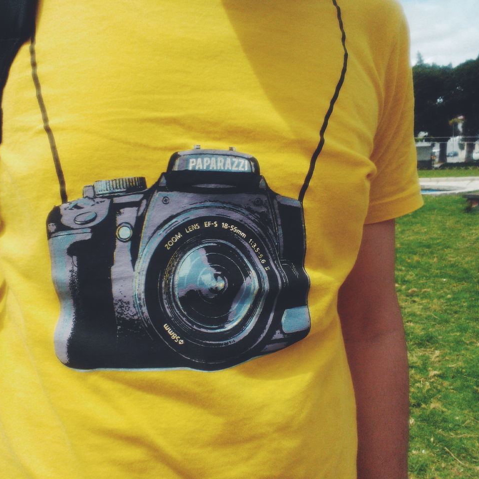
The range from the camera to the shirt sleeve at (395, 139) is 781 mm.
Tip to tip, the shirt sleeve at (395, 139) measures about 245 mm.
